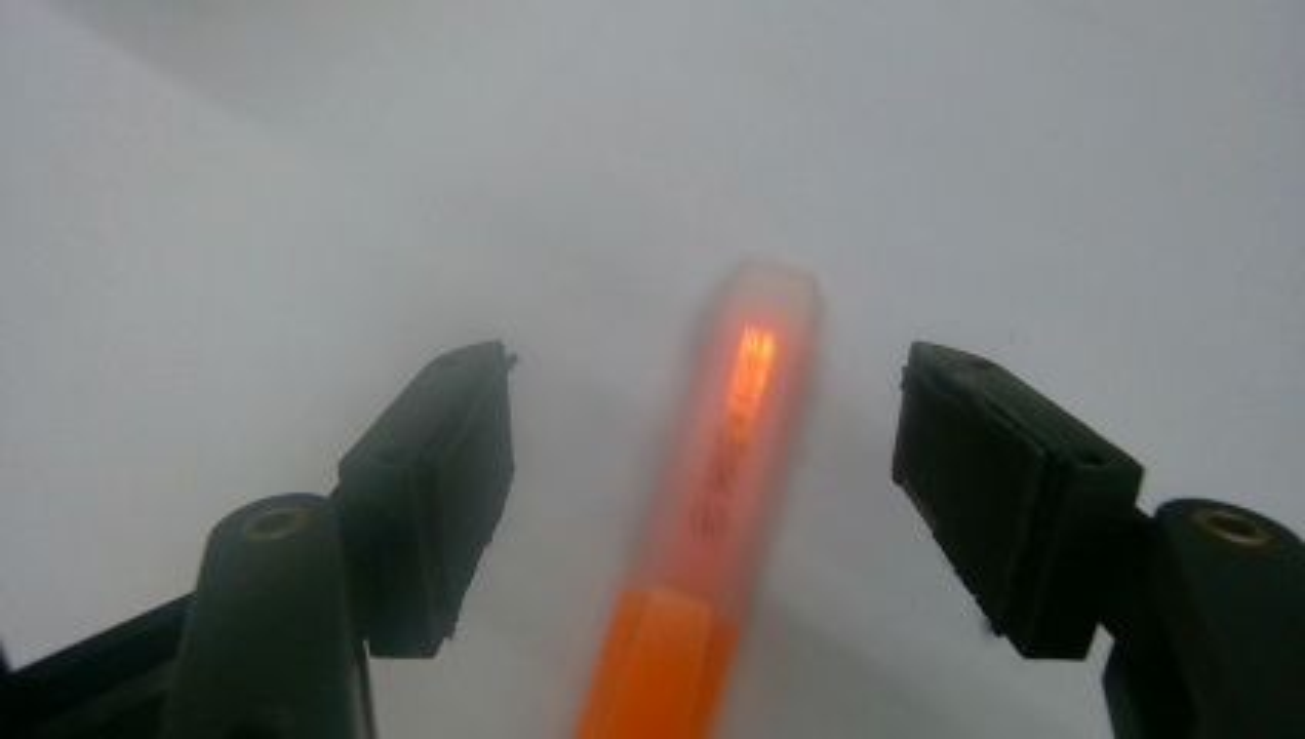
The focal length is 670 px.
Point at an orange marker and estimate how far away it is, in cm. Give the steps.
Location: (678, 617)
Edge pixels: (659, 495), (765, 528)
Size in the image = √((765 - 659)² + (528 - 495)²) = 111 px
Physical size ≈ 2.2 cm
Distance from the camera = focal length · physical size / size in the image = 670 · 2.2 / 111 = 13.3 cm
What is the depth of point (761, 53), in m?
0.202
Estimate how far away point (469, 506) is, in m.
0.083
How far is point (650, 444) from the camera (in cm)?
15.4
